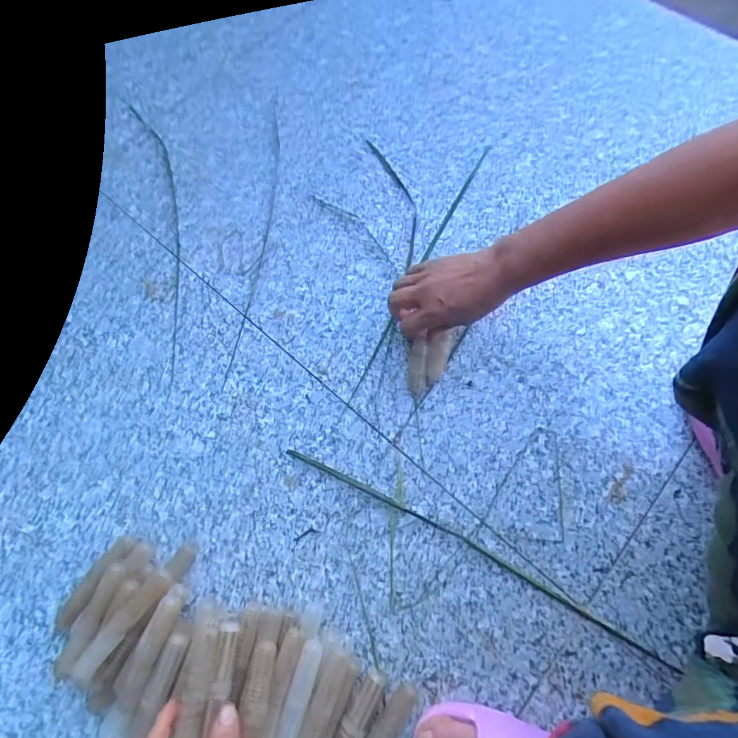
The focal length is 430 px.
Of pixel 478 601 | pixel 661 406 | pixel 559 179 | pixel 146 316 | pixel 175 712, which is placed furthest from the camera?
pixel 559 179

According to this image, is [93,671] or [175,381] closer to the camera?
[93,671]

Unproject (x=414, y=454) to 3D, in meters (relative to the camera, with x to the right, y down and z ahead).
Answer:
(0.048, 0.091, 0.453)

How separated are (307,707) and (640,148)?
76.6 centimetres

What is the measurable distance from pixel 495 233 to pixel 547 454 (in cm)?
28.1

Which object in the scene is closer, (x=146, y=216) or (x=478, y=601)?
(x=478, y=601)

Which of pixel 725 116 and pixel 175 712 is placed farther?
pixel 725 116

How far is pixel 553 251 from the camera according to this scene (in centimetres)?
35.9

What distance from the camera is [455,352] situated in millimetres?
492

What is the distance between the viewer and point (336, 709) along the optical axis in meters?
0.363

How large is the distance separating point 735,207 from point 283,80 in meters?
0.587

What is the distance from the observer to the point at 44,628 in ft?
1.350

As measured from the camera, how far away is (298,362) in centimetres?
49.2

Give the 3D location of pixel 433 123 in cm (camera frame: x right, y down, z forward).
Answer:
(9.0, -34.4, 60.0)

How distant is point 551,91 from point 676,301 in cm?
36.6

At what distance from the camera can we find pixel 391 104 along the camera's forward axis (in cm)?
60.0

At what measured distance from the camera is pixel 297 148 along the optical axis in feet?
1.937

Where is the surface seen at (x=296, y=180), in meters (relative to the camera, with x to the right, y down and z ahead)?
(-0.097, -0.253, 0.572)

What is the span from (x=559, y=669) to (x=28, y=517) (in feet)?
1.768

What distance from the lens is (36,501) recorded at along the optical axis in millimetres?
453

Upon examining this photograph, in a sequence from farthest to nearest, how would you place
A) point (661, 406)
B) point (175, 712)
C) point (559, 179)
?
point (559, 179) > point (661, 406) > point (175, 712)

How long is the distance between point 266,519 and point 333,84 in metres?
0.596

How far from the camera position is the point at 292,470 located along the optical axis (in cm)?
45.2
